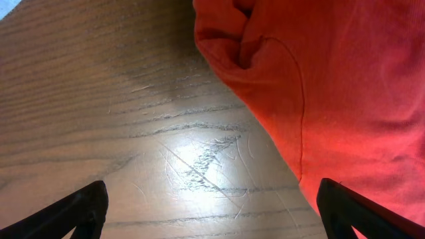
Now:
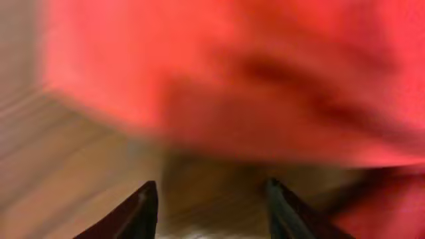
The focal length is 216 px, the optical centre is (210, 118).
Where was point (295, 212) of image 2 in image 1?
on the gripper
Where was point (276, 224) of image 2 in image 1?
on the gripper
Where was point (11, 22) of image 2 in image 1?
out of view
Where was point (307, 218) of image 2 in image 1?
on the gripper
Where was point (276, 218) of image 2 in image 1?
on the gripper
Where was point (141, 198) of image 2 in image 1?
on the gripper
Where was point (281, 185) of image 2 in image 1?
on the gripper
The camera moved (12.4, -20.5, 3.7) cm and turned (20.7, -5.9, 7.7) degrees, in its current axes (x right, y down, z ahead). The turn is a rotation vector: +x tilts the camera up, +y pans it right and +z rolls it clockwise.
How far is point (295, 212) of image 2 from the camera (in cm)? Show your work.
In image 1: it moves with the camera, so can't triangulate
Estimated depth ≈ 6.5 cm
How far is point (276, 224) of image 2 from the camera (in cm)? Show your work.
In image 1: it moves with the camera, so can't triangulate
Estimated depth ≈ 8.3 cm
